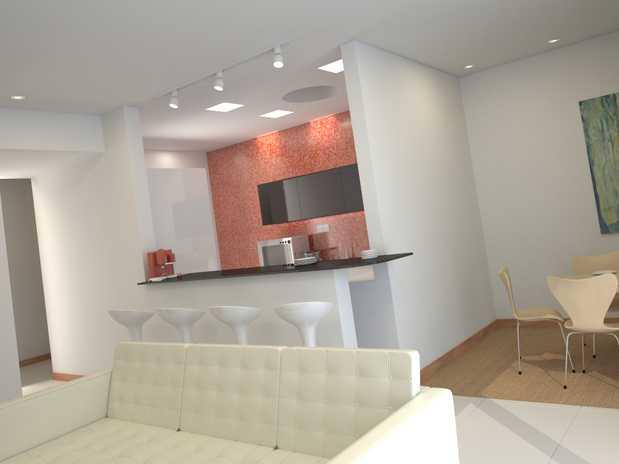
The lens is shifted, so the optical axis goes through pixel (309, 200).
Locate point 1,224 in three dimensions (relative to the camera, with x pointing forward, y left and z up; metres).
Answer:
(5.35, 3.08, -0.24)

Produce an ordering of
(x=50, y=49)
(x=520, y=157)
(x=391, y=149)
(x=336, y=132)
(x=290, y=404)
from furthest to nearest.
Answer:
(x=336, y=132), (x=520, y=157), (x=391, y=149), (x=50, y=49), (x=290, y=404)

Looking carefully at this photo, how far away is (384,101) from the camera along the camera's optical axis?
5.16 meters

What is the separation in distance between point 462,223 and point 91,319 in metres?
4.66

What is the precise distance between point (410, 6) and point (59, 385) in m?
3.79

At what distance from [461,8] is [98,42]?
9.71ft

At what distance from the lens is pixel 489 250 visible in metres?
6.71

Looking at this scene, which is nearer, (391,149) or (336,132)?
(391,149)

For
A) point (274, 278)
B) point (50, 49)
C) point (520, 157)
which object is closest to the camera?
point (50, 49)

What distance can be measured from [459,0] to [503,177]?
285cm

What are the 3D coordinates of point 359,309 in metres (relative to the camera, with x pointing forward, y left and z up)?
(4.97, -0.47, -1.01)

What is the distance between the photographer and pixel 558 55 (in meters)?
6.13

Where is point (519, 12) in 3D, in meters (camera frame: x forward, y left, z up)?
(4.80, -1.88, 1.69)

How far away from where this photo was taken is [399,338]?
15.6 ft

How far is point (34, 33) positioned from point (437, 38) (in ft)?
11.5

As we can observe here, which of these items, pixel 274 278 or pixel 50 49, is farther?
pixel 274 278

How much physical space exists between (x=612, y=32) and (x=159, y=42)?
4755mm

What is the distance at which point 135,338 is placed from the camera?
542 centimetres

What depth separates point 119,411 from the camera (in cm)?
360

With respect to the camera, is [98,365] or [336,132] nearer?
[98,365]

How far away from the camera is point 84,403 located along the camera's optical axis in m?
3.58

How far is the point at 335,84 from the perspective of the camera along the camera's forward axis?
6.36 metres

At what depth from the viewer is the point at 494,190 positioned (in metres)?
6.64
